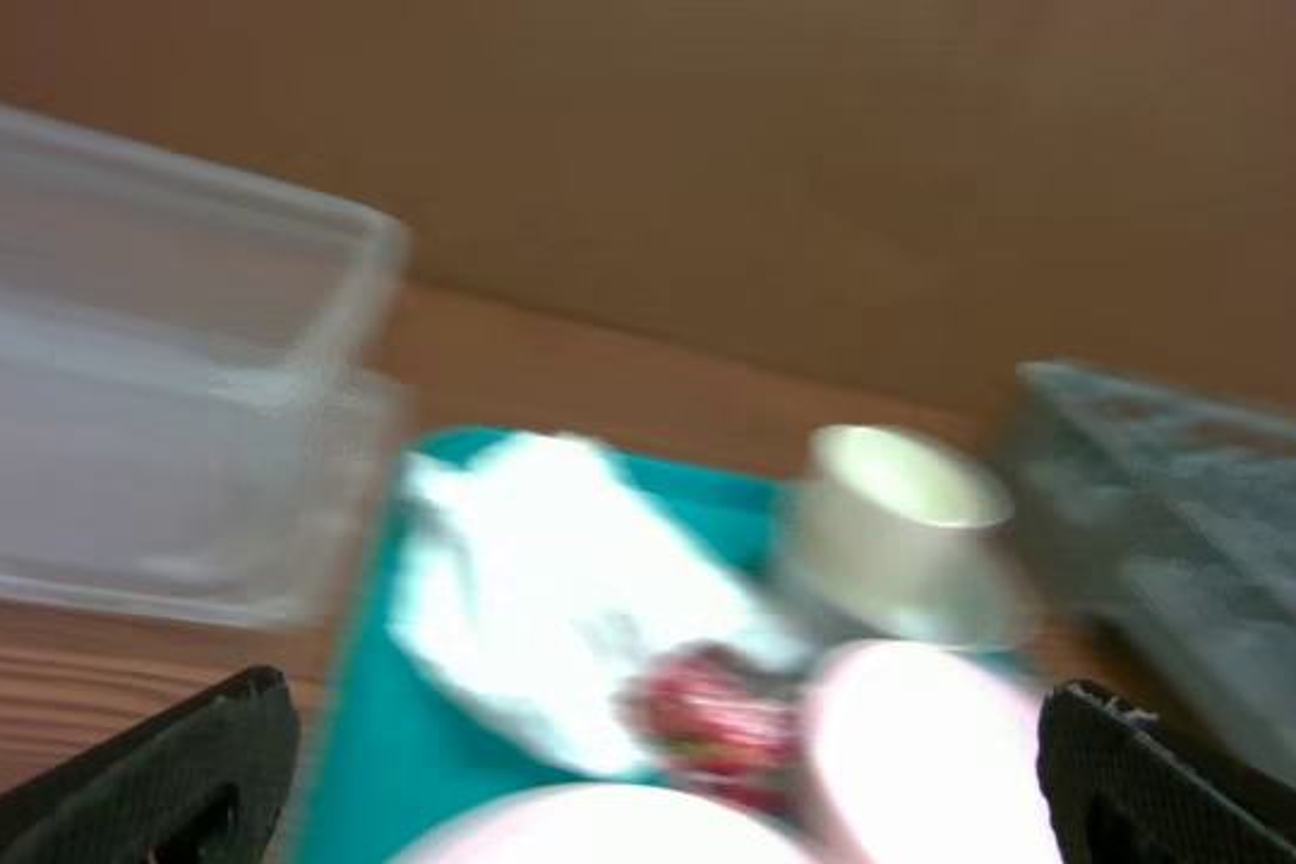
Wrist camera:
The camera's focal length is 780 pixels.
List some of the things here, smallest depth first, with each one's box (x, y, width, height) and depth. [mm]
1. teal tray: [295, 427, 485, 437]; 256 mm
2. red and white object: [802, 641, 259, 223]; 275 mm
3. red and white object: [626, 643, 171, 173]; 275 mm
4. white cloth: [389, 434, 417, 344]; 308 mm
5. white cup: [780, 425, 233, 194]; 324 mm

